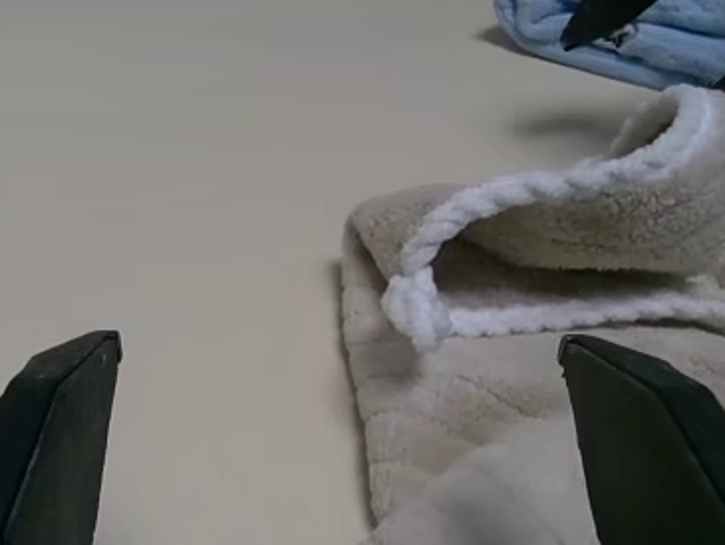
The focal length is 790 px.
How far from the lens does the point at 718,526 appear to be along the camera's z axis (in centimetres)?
8.2

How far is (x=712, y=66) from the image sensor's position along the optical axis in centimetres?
46.1

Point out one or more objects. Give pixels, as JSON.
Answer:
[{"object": "light blue towel", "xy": [650, 18]}]

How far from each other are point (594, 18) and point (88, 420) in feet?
1.050

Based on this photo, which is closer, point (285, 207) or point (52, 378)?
point (52, 378)

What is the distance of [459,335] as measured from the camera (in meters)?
0.232

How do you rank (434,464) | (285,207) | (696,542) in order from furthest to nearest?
(285,207) → (434,464) → (696,542)

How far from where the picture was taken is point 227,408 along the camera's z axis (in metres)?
0.206

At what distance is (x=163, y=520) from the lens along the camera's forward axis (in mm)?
174

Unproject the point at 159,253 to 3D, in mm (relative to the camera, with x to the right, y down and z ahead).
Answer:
(-70, -6, 266)

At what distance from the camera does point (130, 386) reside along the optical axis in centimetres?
20.8

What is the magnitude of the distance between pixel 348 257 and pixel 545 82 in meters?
0.266

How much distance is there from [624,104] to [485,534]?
349mm

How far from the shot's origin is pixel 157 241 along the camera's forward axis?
27.2cm

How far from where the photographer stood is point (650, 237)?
0.746ft

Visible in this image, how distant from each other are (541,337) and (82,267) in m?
0.147

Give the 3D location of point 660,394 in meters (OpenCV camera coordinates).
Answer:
(0.035, 0.015, 0.098)

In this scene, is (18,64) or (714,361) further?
(18,64)
